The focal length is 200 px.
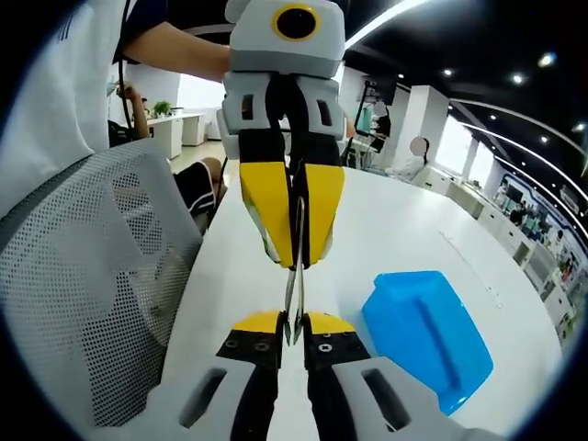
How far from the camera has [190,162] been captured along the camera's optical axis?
8.464ft

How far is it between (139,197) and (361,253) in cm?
32.2

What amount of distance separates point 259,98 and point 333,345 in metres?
0.135

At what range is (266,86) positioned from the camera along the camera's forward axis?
0.330 feet

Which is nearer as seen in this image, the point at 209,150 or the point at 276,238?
the point at 276,238

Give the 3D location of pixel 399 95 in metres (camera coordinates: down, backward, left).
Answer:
(-3.085, -3.351, -2.456)

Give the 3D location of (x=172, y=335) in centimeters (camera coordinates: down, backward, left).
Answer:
(10.2, -13.0, 11.3)

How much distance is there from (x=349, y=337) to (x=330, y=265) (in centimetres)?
18.6

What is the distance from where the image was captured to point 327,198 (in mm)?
88

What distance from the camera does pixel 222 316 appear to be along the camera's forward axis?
0.165 metres

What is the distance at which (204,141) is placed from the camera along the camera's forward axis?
3.800 metres

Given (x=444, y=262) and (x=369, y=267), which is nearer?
(x=369, y=267)

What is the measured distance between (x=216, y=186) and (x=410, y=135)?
13.852 feet

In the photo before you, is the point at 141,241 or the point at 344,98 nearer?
the point at 141,241

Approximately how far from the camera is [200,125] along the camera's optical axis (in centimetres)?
333.5

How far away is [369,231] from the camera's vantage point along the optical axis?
0.364 meters

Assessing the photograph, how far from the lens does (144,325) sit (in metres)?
0.140
